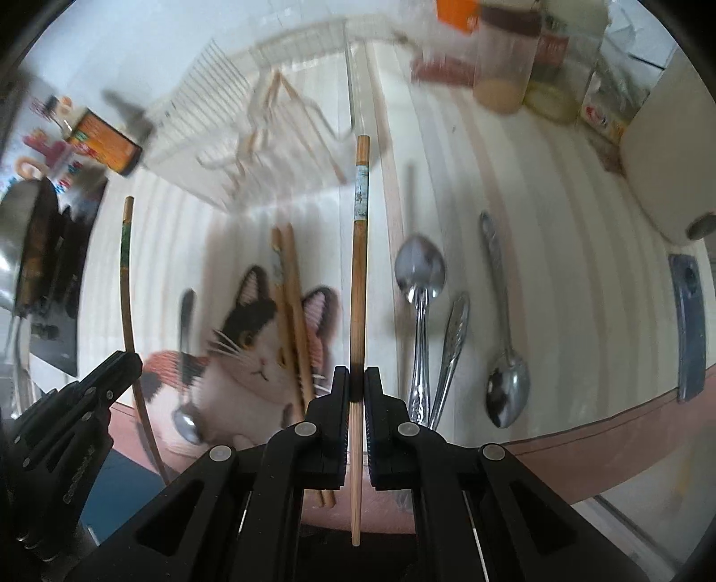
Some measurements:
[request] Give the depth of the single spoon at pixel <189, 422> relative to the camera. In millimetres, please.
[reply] 211 millimetres.
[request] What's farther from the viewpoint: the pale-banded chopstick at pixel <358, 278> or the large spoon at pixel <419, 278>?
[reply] The large spoon.
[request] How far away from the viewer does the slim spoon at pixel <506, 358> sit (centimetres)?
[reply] 17.0 centimetres.
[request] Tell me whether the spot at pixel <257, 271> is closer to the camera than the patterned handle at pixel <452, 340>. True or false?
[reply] False.
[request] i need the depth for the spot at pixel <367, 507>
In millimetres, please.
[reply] 170 millimetres.
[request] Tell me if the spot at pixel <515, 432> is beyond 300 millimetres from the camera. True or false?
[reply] False.
